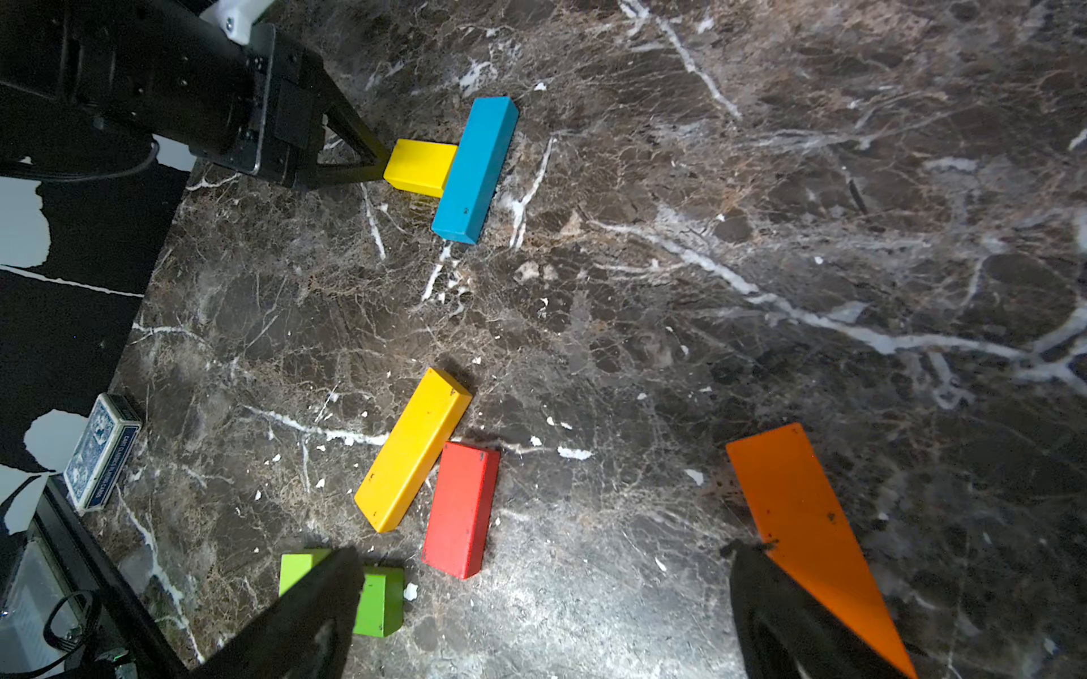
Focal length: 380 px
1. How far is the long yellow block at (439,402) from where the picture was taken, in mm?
220 mm
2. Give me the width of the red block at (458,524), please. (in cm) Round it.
3 cm
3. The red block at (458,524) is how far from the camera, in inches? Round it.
8 in
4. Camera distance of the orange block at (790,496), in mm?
145 mm
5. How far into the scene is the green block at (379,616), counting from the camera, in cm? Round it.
21 cm
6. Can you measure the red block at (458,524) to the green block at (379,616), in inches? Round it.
3 in
